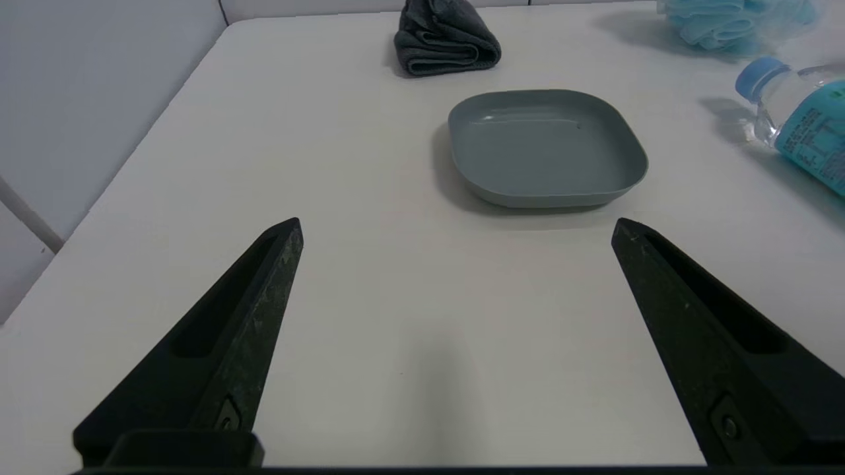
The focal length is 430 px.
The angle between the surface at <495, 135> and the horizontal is 2 degrees.
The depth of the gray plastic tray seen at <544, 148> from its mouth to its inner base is 0.02 metres.
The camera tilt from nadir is 44 degrees.
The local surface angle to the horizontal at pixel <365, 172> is 0 degrees.
